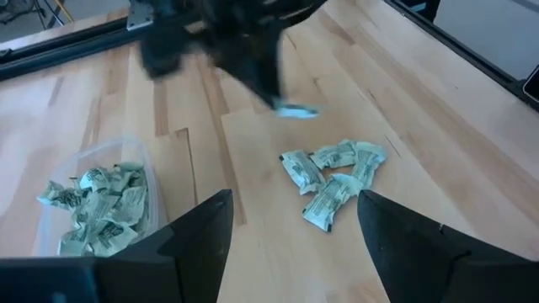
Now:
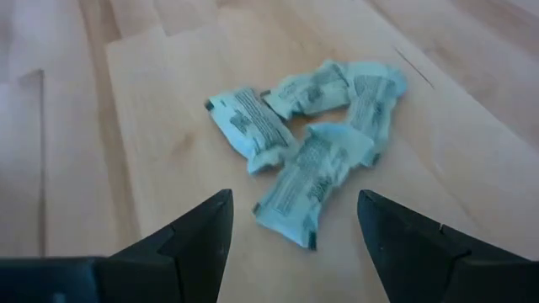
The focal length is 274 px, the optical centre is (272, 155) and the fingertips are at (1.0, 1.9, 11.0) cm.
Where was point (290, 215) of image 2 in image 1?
[319, 215]
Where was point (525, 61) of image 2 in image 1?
[455, 148]
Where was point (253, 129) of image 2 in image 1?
[304, 173]
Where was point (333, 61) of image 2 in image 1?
[348, 140]
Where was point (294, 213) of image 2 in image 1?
[321, 214]
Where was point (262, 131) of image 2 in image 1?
[309, 174]
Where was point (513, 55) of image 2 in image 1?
[449, 144]
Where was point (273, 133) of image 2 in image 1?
[314, 176]
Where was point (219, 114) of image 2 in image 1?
[287, 163]
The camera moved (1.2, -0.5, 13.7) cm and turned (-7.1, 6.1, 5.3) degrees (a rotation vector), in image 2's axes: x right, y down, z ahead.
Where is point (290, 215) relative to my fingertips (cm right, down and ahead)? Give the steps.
Same point in image 1: (319, 215)
Lens distortion: small
Without the rotation = (319, 215) rotated by (7.1, -6.1, -5.3) degrees = (292, 177)
Disparity in y = 177 - 215 = -38 px
Pixels from centre = 177 - 155 = 22 px
Depth = (focal length · move down - pixels from centre · move ahead) / disparity = (274 · (-0.5) - 22 · 13.7) / (-38) = (-137 - 301.4) / (-38) = -438.4 / (-38) = 11.5 cm
Right of the camera = (x - centre x) · depth / focal length = (290 - 272) · 11.5 / 274 = 0.8 cm
Down from the camera = (y - centre y) · depth / focal length = (215 - 155) · 11.5 / 274 = 2.5 cm
Offset = (right, down, depth) - fingertips = (0.8, 2.5, 11.5) - (1.0, 1.9, 11.0) = (-0.2, 0.6, 0.5) cm
Between the fingers? yes
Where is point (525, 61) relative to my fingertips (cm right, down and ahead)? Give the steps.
Same point in image 1: (455, 148)
Lens distortion: small
Without the rotation = (455, 148) rotated by (7.1, -6.1, -5.3) degrees = (415, 100)
Disparity in x = 415 - 525 = -110 px
Pixels from centre = 415 - 272 = 143 px
Depth = (focal length · move right - pixels from centre · move ahead) / disparity = (274 · 1.2 - 143 · 13.7) / (-110) = (328.8 - 1959.1) / (-110) = -1630.3 / (-110) = 14.8 cm
Right of the camera ≈ 13.9 cm
Down from the camera ≈ -5.1 cm
Offset = (right, down, depth) - fingertips = (13.9, -5.1, 14.8) - (1.0, 1.9, 11.0) = (12.9, -7.0, 3.8) cm
Between the fingers? no
